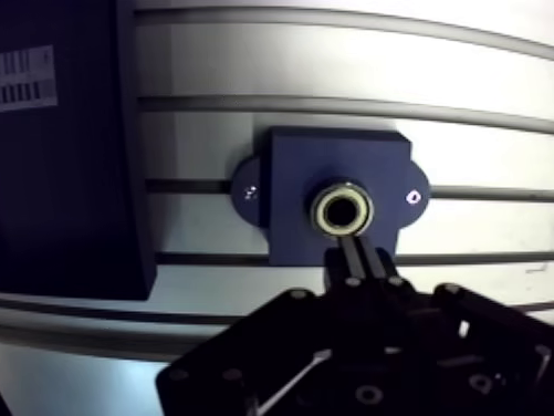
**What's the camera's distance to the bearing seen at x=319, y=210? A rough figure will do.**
Looks like 221 millimetres.

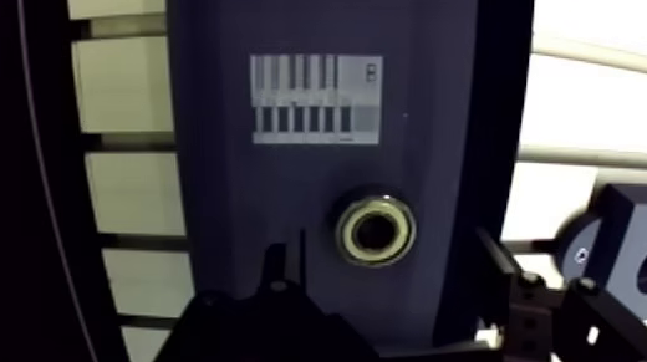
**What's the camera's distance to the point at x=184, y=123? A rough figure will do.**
Looks like 159 millimetres.

